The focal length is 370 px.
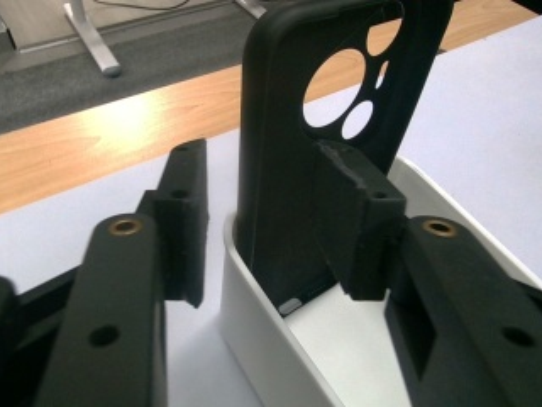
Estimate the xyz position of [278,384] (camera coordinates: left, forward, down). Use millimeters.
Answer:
(-3, 143, 70)

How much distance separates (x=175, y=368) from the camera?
186 mm

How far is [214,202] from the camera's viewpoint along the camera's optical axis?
9.94 inches

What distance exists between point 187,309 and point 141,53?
148.3 cm

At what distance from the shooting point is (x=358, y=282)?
0.09m

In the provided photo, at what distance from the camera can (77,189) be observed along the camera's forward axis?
24.1cm

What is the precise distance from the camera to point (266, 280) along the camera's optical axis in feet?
0.58

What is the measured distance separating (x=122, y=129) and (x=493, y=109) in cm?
35.5

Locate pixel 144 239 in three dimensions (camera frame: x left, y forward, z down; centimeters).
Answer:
(2.6, 7.3, 0.7)

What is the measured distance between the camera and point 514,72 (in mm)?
431

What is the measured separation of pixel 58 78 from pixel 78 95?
4.93 inches

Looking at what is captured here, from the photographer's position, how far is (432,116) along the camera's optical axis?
35.8 centimetres

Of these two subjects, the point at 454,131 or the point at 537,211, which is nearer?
the point at 537,211

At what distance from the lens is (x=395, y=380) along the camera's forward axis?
0.661ft

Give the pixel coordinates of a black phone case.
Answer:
(319, 153)

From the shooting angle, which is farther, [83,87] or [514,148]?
[83,87]

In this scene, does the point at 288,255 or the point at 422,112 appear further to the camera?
the point at 422,112

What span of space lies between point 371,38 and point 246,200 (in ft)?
1.39
